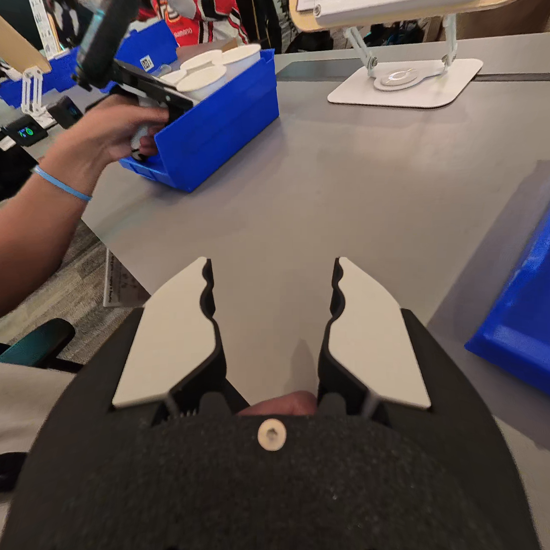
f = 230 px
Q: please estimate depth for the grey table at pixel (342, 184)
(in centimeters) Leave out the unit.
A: 31.9
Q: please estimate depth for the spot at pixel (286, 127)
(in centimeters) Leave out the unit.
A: 45.4
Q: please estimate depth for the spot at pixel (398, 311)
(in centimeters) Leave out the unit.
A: 8.7
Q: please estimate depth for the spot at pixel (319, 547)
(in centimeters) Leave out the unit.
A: 3.6
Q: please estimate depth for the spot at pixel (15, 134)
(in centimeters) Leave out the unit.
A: 66.8
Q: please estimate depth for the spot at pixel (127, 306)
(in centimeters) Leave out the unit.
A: 71.4
